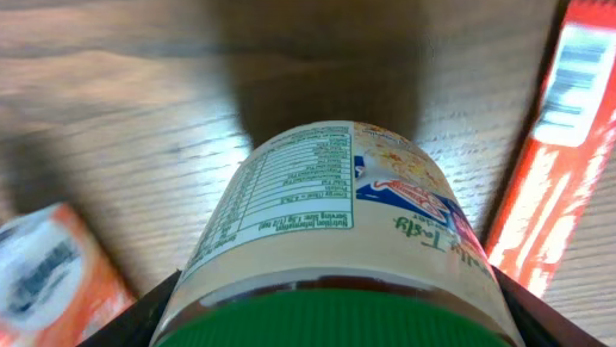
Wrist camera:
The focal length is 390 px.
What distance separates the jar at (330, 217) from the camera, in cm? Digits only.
6.8

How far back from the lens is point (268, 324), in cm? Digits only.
5.3

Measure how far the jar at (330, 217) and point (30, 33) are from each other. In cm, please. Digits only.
10.9

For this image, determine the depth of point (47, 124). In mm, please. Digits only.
130

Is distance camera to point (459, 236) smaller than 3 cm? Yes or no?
No

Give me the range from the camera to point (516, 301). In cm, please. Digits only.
7.2

